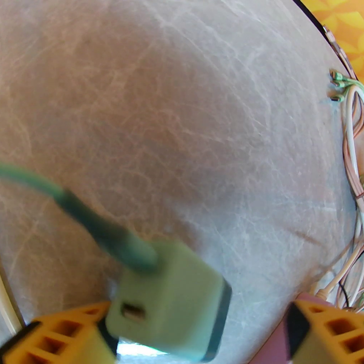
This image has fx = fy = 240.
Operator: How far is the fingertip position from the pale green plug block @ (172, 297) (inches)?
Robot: 0.9
